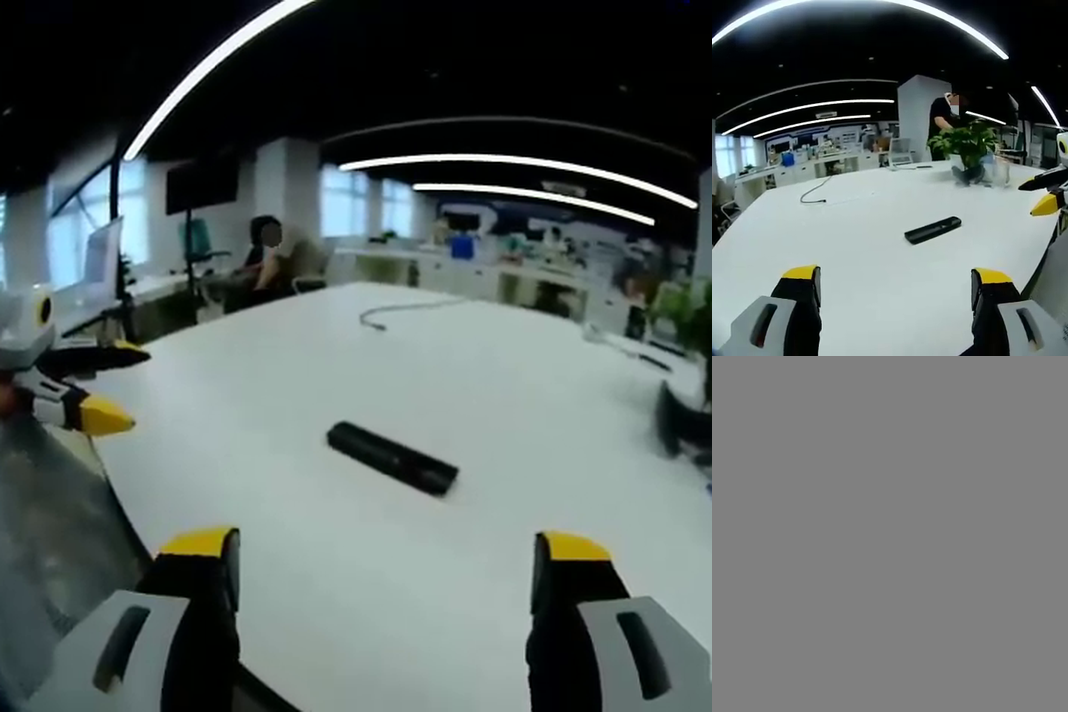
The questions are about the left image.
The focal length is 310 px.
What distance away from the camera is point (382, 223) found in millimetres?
5053

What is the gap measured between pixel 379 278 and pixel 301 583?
331.9cm

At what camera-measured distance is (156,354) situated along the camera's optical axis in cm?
63.6

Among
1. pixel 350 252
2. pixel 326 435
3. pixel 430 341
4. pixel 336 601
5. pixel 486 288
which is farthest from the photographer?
pixel 350 252

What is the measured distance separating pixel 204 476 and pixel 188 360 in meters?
0.372

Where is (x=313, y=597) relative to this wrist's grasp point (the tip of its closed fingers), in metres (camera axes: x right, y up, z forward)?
(-0.057, -0.107, 0.056)

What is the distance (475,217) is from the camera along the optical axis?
4.669 m

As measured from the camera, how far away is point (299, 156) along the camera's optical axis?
133.58 inches

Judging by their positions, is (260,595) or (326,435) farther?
(326,435)

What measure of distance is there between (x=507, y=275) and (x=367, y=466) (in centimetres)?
286.2

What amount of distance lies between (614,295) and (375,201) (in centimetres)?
407.9

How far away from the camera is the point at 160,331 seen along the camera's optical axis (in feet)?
6.742

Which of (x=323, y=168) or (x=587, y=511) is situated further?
(x=323, y=168)

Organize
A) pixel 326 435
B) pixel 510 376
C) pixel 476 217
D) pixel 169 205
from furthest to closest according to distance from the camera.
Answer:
1. pixel 476 217
2. pixel 169 205
3. pixel 510 376
4. pixel 326 435

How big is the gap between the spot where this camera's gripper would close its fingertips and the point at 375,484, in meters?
0.178

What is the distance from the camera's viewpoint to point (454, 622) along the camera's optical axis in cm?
15.1

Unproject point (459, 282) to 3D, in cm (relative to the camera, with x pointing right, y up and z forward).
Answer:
(91.0, 67.1, 265.9)

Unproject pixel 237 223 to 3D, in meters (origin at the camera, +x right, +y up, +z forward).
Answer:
(-1.586, 1.779, 3.720)

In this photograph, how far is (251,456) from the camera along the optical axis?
1.079ft

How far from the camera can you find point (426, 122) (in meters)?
3.006

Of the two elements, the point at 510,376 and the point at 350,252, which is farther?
the point at 350,252

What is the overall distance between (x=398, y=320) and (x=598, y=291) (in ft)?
7.303

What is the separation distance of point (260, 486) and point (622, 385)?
664 millimetres

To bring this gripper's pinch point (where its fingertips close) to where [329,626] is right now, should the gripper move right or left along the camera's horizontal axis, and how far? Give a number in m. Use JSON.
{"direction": "left", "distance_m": 0.046}

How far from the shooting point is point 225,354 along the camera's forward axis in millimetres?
615

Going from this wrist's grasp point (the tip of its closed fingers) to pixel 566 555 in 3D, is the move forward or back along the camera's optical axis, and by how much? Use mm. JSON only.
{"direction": "back", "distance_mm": 53}

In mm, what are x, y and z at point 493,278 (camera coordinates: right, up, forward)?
(1171, 695, 2482)
